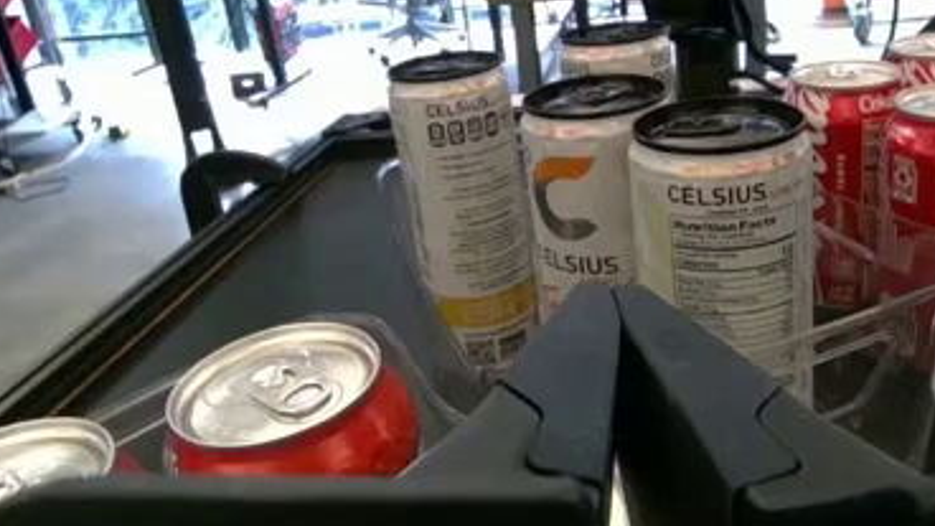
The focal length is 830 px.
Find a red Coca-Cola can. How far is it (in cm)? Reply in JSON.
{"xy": [293, 405], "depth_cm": 23.0}
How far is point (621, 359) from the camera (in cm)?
8.5
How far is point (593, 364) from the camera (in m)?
0.08
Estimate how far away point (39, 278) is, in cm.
269.4
